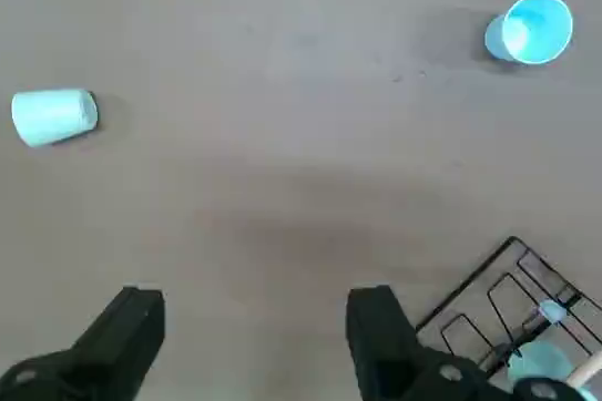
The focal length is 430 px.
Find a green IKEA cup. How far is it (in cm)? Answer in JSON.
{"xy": [53, 115], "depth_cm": 55.1}
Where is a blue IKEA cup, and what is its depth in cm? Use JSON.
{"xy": [529, 29], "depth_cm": 53.1}
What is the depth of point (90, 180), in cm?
62.3
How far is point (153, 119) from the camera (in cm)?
60.2
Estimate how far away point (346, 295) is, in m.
0.620
